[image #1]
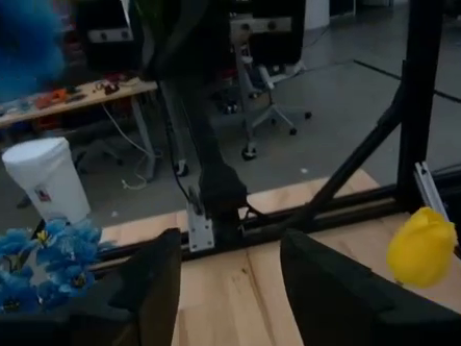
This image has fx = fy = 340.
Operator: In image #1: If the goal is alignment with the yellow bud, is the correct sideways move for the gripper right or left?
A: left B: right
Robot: B
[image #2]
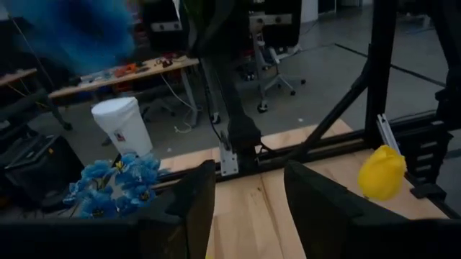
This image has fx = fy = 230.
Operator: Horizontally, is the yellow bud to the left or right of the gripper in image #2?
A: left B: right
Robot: B
